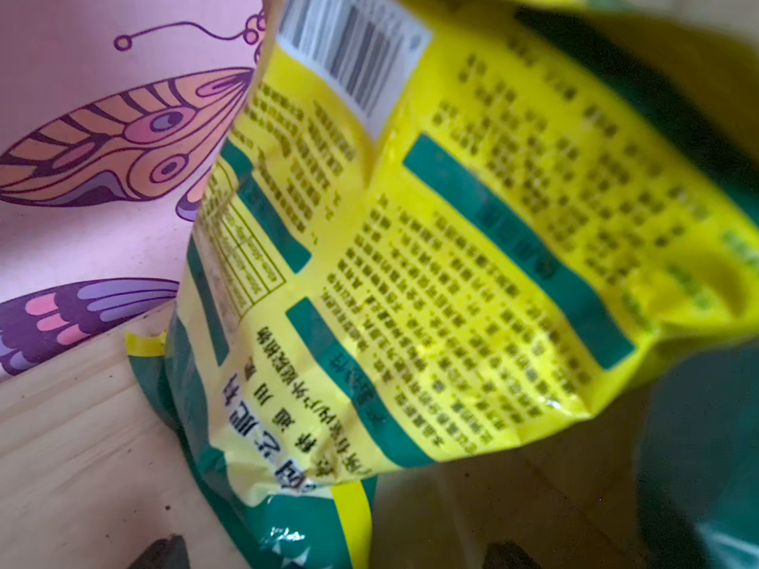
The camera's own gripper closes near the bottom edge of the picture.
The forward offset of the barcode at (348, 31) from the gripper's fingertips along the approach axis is 16 mm.
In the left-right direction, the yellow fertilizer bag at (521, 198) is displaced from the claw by 24 mm to the right.
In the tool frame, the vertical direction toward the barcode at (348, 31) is up.
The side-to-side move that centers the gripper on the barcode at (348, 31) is 2 mm to the right.
